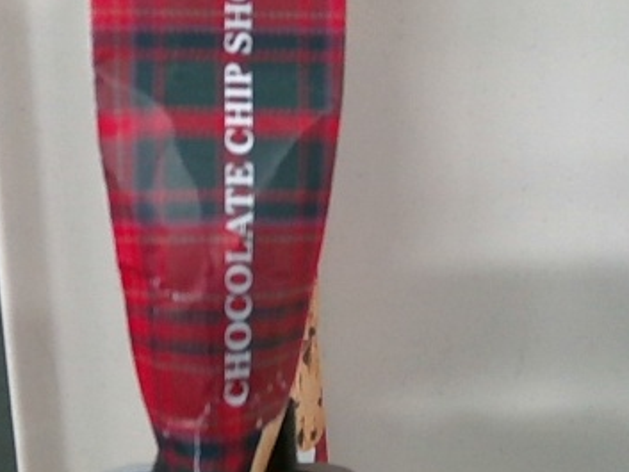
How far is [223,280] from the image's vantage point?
0.087m

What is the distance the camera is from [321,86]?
8.6 cm

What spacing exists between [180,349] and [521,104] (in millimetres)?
140

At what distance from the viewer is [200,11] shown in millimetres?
81

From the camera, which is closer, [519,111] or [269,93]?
[269,93]

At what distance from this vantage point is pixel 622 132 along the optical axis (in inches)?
7.84

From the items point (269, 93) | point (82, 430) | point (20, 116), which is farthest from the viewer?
point (82, 430)

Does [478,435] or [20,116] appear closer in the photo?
[20,116]

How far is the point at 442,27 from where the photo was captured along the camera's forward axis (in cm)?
19.0

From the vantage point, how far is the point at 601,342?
0.211m

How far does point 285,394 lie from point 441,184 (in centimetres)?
11.3

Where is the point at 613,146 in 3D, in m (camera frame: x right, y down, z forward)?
(0.085, -0.026, 0.200)

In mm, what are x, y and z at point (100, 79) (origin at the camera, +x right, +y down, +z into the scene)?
(-26, -19, 83)

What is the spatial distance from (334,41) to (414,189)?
0.117 metres

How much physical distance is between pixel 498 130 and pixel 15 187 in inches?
5.37

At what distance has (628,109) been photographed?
19.8 cm

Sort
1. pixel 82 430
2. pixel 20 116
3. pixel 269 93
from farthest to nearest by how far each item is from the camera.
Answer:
pixel 82 430 → pixel 20 116 → pixel 269 93

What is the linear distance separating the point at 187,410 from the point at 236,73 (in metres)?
0.045

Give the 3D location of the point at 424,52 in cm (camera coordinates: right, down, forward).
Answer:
(3.0, -5.1, 19.1)

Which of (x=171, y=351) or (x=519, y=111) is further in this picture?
(x=519, y=111)

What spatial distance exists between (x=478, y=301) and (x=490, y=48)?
0.073m

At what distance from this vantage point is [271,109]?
0.277 feet

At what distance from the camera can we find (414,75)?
19.2 centimetres
